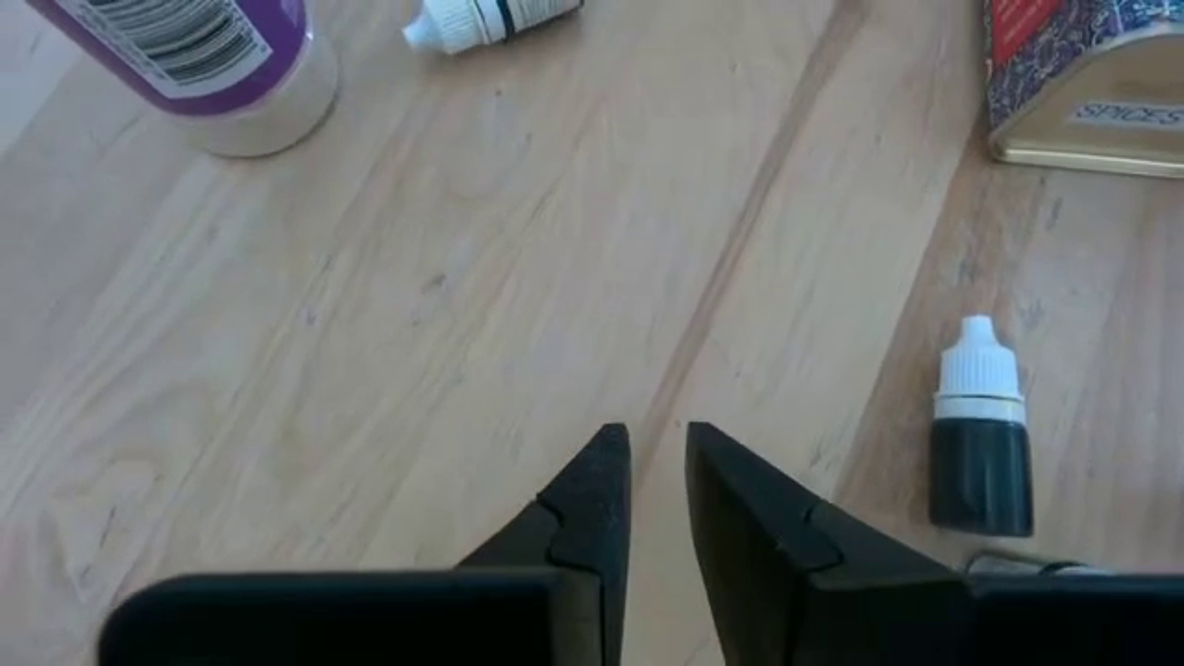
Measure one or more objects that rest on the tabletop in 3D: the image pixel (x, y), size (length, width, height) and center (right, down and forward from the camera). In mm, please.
- small dropper bottle: [981, 472]; [48, 18, 17]; [85, 20, 135] mm

